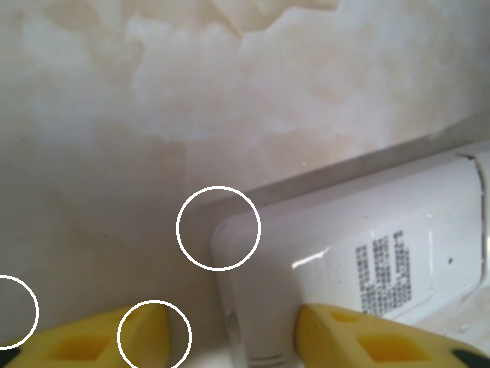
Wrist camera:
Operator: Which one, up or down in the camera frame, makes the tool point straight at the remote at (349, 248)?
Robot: up
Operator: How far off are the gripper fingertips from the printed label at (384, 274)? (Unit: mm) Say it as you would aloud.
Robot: forty-six millimetres
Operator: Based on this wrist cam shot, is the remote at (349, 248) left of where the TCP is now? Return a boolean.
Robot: false
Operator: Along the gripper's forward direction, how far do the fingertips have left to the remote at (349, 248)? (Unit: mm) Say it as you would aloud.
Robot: eight millimetres
